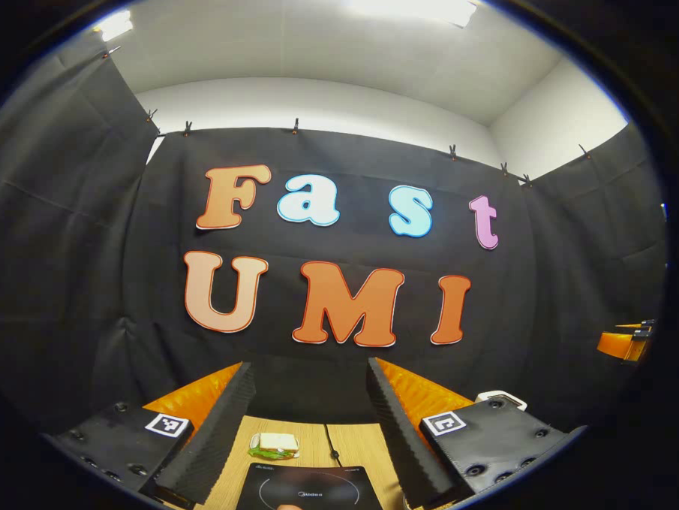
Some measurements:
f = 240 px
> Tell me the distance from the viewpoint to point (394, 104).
203.6 cm or so.
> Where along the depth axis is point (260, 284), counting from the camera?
I'd say 77.1 cm.
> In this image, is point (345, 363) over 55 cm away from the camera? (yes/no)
Yes
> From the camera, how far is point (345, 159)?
Roughly 97.8 cm from the viewpoint.
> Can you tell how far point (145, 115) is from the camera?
About 68.7 cm from the camera.
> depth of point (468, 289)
The camera is 83.1 cm from point (468, 289).
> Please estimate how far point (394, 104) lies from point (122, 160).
It's about 247.7 cm.
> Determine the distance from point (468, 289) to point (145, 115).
Roughly 172.3 cm.
